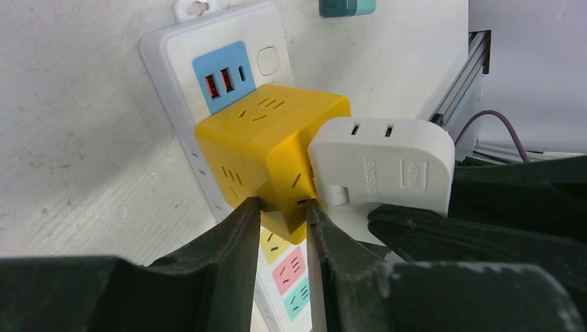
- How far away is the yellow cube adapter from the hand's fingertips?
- 3.7 centimetres.
